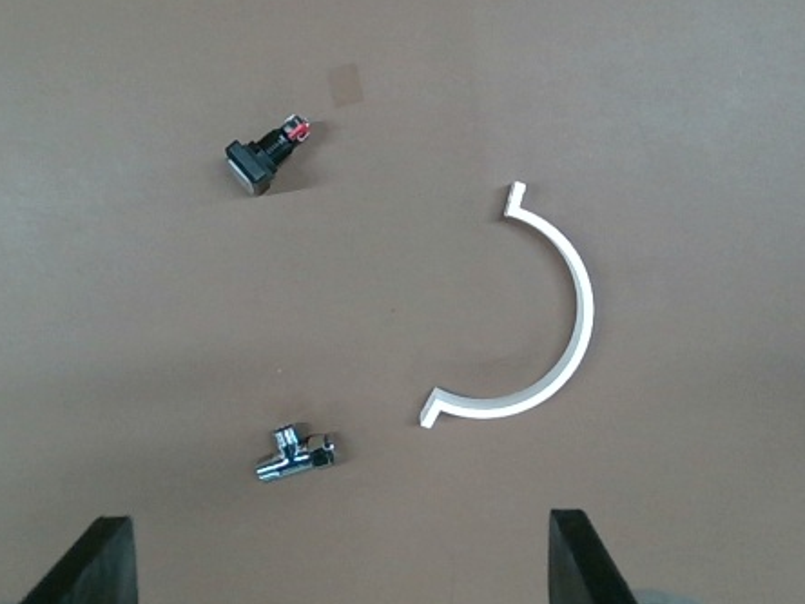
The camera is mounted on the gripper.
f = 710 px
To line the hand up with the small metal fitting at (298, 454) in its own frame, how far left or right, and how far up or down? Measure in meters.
0.060 to the left, 0.115 down
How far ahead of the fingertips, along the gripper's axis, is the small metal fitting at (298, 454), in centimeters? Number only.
36.2
